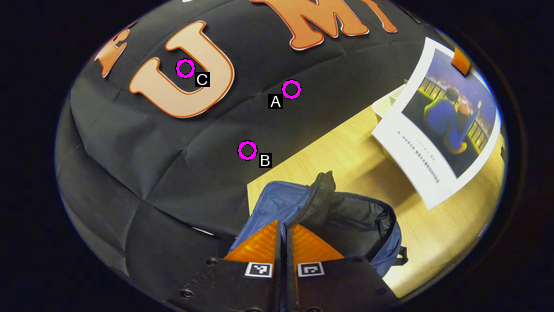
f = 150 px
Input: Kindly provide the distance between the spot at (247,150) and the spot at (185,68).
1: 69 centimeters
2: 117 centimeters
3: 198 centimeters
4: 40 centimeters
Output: 4: 40 centimeters
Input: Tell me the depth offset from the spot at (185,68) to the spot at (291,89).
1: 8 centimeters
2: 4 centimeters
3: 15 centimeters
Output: 3: 15 centimeters
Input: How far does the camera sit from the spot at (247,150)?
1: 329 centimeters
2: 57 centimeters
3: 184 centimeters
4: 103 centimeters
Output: 2: 57 centimeters
